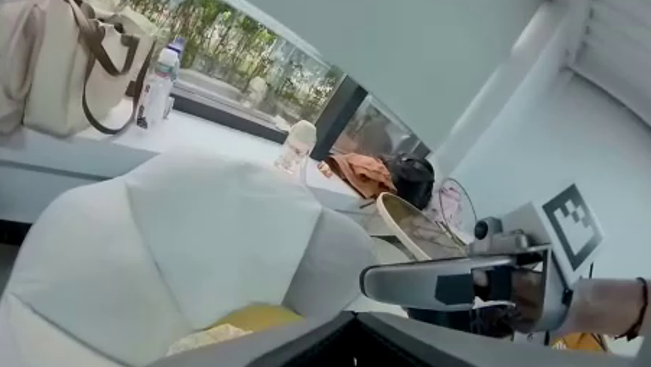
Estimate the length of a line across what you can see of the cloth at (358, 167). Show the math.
Actual span: about 30.1 cm
Endpoints: (343, 153), (385, 191)
Apparent span = sqrt((385 - 343)^2 + (191 - 153)^2) = 57 px
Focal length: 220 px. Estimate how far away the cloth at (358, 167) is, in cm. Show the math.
Depth = focal length * actual span / apparent span = 220 * 30.1 / 57 = 116.2 cm
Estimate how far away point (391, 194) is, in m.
1.188
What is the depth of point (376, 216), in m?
1.258
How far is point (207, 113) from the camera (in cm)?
65.7
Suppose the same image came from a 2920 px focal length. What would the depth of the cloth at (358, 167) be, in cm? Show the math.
Depth = focal length * actual span / apparent span = 2920 * 30.1 / 57 = 1542.0 cm
